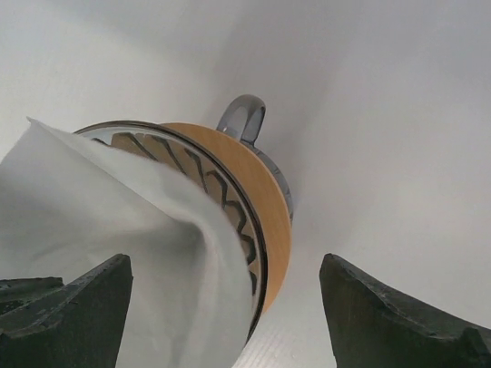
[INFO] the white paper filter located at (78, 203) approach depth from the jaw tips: 1.8 cm
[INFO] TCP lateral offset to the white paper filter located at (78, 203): 5.7 cm left
